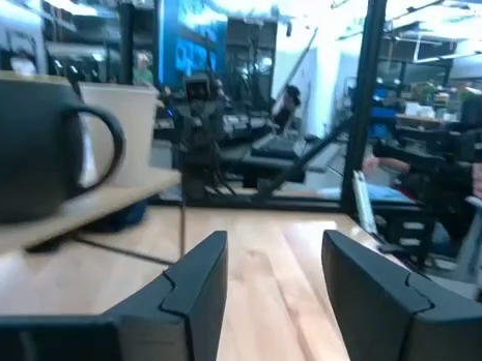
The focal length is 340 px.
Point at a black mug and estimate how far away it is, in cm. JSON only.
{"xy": [2, 150], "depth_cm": 22.1}
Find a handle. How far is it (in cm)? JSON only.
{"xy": [109, 119], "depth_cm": 25.9}
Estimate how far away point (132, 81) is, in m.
1.294
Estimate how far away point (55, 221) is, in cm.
27.0
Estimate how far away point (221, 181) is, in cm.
80.2
